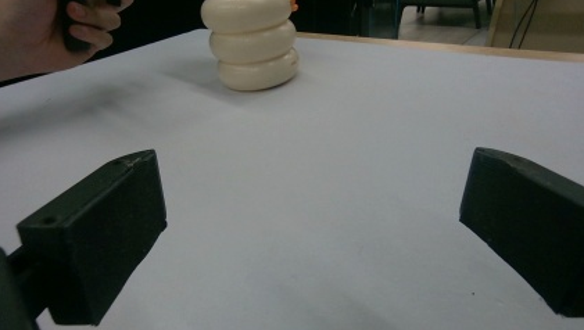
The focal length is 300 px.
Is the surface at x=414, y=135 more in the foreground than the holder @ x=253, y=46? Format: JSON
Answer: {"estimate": true}
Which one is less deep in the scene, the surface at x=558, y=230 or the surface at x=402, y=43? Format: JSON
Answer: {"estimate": "surface at x=558, y=230"}
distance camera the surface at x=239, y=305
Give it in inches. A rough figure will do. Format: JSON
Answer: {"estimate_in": 6}
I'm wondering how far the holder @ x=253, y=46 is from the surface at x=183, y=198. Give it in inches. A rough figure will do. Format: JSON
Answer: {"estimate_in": 7}
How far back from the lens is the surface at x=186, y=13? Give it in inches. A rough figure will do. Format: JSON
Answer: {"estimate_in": 32}
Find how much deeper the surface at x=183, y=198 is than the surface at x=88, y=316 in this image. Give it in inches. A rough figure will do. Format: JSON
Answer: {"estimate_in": 6}
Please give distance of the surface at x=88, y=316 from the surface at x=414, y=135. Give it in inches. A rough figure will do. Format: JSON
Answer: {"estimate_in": 9}
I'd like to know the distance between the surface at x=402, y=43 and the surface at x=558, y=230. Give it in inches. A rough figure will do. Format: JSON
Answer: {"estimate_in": 18}
